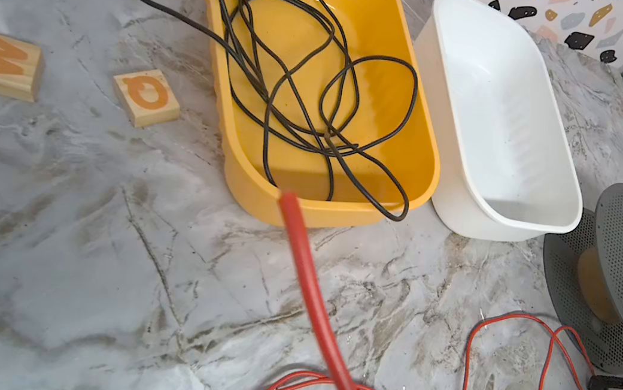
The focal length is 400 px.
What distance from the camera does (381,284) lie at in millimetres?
325

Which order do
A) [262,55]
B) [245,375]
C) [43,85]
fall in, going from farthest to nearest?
[262,55]
[43,85]
[245,375]

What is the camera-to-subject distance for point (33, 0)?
1.051 feet

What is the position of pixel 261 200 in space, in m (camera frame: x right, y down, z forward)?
(-0.029, 0.005, 0.271)

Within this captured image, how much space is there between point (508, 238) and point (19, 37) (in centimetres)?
39.4

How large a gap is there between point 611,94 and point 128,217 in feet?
2.462

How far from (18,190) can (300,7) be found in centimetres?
26.7

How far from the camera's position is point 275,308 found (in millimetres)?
289

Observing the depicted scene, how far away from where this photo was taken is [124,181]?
291 mm

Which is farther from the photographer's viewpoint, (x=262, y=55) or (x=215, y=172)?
(x=262, y=55)

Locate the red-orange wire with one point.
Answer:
[318,303]

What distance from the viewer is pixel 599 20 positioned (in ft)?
2.015

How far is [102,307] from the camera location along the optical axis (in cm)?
25.6

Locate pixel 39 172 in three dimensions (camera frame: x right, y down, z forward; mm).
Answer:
(-155, -10, 277)

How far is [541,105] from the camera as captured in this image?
43.1cm

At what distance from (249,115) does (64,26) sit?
0.407 feet

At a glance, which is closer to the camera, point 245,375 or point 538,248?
point 245,375

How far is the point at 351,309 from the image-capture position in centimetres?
30.8
